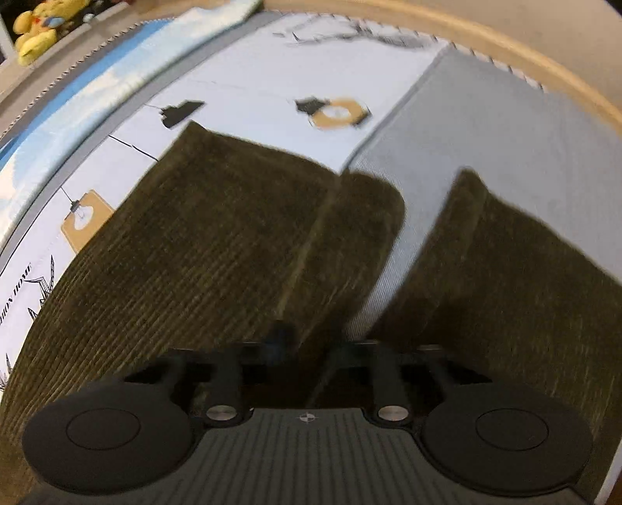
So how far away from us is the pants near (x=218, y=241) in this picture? 16.9 centimeters
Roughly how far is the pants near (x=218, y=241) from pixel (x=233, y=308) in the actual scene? 4.4 centimeters
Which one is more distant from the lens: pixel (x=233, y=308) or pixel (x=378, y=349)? pixel (x=233, y=308)
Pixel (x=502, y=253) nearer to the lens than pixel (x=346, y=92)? yep
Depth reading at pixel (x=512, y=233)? 15.9 centimeters
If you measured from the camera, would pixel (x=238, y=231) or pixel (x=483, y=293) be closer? pixel (x=483, y=293)
